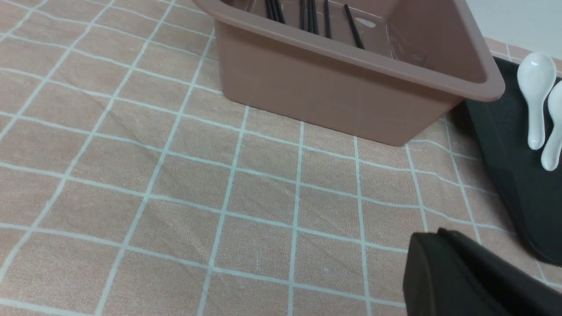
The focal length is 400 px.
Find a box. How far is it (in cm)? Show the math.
Position in the image: (333, 87)
Edge pixels: (220, 73), (499, 73)
Size in the image = 499 − 220 = 279 px
Actual size ≈ 19.8 cm
Distance = focal length × actual size ÷ size in the image = 400 × 19.8 ÷ 279 = 28.4 cm
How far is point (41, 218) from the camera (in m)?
0.200
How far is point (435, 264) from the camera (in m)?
0.097
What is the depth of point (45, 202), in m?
0.206
